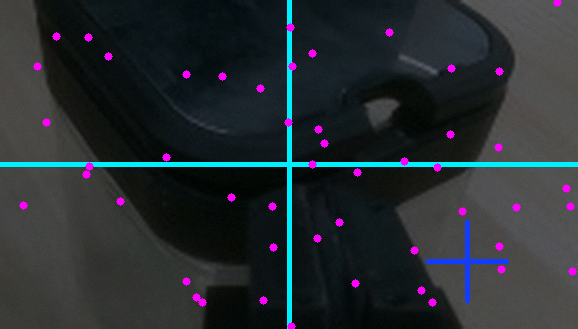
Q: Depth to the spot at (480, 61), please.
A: Approximately 13.2 cm
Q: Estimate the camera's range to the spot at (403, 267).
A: Approximately 8.1 cm
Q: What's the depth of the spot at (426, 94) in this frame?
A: Approximately 12.4 cm
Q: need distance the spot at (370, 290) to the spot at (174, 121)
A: Approximately 4.7 cm
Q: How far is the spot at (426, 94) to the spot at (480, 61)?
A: Approximately 1.5 cm
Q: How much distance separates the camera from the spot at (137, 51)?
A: Approximately 11.8 cm
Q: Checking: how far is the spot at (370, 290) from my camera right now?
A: Approximately 7.6 cm
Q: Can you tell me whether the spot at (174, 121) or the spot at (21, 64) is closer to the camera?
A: The spot at (174, 121)
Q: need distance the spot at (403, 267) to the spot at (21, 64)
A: Approximately 20.8 cm
